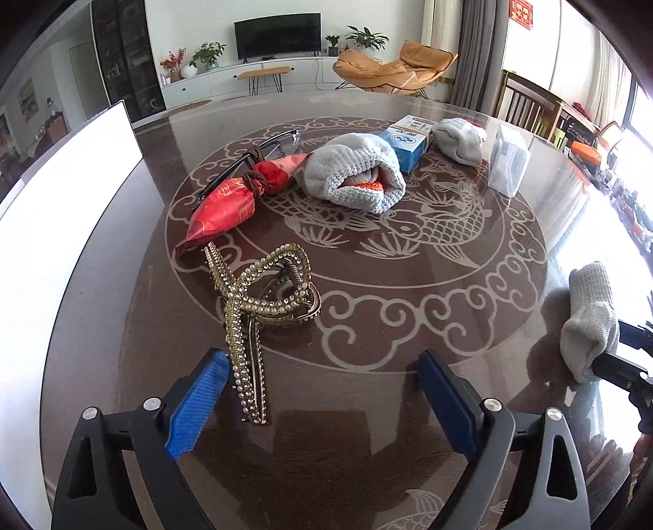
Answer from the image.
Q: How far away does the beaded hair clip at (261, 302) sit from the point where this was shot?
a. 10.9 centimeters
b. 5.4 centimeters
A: a. 10.9 centimeters
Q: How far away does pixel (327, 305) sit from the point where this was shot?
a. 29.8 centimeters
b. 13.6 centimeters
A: b. 13.6 centimeters
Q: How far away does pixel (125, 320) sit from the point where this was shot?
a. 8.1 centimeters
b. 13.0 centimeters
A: b. 13.0 centimeters
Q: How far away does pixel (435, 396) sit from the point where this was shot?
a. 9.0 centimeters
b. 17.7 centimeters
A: a. 9.0 centimeters
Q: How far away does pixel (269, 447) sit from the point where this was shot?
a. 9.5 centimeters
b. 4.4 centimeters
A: a. 9.5 centimeters
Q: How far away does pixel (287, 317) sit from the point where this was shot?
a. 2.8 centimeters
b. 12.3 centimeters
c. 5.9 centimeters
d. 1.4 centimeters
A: b. 12.3 centimeters
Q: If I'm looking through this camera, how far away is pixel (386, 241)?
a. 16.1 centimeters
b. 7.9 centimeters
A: a. 16.1 centimeters
